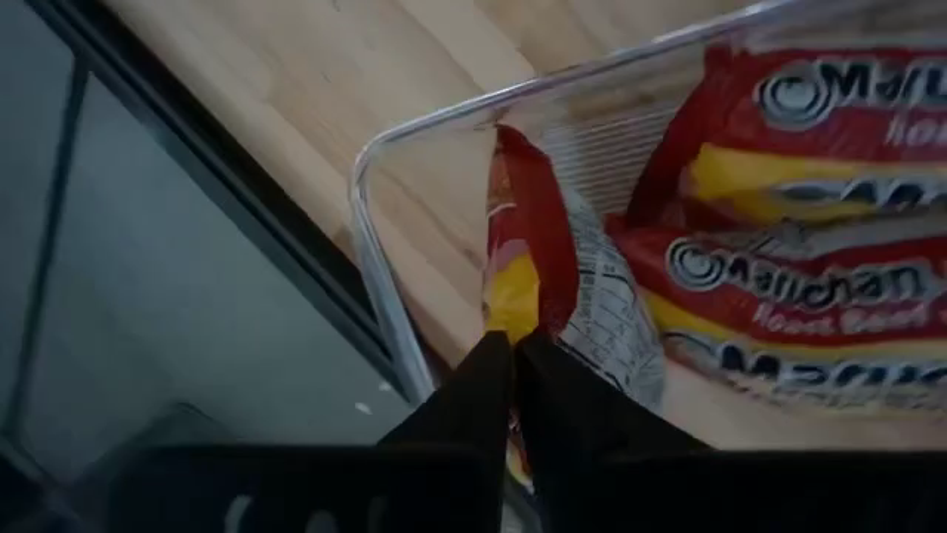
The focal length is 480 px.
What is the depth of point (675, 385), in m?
0.236
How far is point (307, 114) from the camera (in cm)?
26.3
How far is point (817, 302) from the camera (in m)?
0.120
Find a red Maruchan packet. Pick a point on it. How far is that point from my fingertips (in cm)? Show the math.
Where the fingertips would meet: at (521, 355), depth ≈ 11.0 cm
Red Maruchan packet: at (801, 311), depth ≈ 12.1 cm
Forward = object depth - fingertip depth = 12.1 - 11.0 = 1.1 cm
Right of the fingertips ≈ 7.3 cm
Down from the fingertips ≈ -0.9 cm
Total distance = √(forward² + right² + down²) = √(1.1² + 7.3² + (-0.9)²) = 7.4 cm
